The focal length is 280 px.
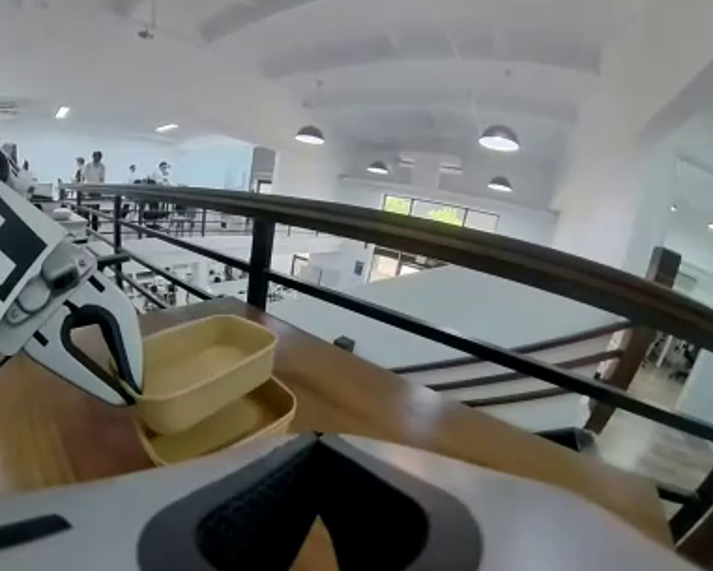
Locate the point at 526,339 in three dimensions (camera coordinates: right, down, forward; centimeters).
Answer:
(118.3, 36.1, 182.0)

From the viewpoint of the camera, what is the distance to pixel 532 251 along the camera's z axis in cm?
47.8

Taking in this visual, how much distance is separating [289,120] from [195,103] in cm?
180.5

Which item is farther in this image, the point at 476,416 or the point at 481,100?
the point at 481,100

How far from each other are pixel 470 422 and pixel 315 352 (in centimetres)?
29.8

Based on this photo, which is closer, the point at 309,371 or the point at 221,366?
the point at 221,366

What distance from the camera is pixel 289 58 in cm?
394.2

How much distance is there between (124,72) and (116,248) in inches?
163.70

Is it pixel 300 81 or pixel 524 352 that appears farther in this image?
pixel 300 81

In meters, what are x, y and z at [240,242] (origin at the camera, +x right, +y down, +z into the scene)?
(-2.220, -0.854, 5.138)

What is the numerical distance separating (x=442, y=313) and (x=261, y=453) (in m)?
2.122

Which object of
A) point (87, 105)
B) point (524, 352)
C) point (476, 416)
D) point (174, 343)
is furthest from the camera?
point (87, 105)

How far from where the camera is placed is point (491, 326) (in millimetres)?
1942

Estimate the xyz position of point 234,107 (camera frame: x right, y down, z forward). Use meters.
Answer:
(-2.127, -3.289, 4.412)

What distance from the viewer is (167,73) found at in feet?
11.337

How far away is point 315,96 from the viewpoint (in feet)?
16.273

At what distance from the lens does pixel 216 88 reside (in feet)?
13.361

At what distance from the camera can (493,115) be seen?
432.3 cm

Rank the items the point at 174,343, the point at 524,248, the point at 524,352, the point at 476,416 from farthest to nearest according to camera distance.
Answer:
the point at 524,352
the point at 524,248
the point at 476,416
the point at 174,343

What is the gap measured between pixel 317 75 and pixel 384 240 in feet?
17.083

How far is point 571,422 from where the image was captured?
5.286 feet

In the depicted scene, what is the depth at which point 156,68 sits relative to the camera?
10.775 ft

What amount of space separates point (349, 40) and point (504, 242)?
456.5cm
